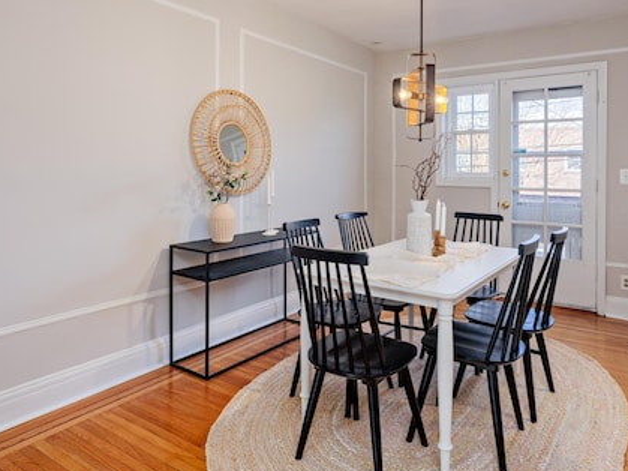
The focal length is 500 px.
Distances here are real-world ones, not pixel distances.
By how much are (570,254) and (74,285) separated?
13.0 ft

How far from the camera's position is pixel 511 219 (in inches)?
183

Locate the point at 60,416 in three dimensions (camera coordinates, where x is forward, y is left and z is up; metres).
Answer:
(2.63, 1.28, -0.91)

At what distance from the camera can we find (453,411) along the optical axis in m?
2.61

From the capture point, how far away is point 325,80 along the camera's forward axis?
4.56 m

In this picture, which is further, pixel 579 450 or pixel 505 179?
pixel 505 179

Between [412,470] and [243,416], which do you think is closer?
[412,470]

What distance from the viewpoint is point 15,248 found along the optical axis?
8.22ft

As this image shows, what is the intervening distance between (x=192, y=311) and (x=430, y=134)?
2.97 metres

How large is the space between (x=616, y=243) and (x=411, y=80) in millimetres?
2682

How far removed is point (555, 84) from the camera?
433 cm

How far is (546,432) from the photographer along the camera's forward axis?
7.79 feet

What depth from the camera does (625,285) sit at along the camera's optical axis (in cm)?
420

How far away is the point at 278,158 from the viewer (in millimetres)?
4035

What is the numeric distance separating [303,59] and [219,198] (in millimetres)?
1602

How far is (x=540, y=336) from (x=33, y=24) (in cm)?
306

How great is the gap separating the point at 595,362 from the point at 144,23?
352 cm

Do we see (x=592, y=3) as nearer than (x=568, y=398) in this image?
No

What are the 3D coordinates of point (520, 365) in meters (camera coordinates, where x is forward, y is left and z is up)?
(3.16, -1.30, -0.81)

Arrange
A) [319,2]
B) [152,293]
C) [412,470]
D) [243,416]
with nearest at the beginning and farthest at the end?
[412,470] < [243,416] < [152,293] < [319,2]

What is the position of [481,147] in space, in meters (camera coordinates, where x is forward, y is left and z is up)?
(4.78, -1.62, 0.85)

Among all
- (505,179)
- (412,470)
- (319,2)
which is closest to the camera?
(412,470)

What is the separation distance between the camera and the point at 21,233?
2523 mm
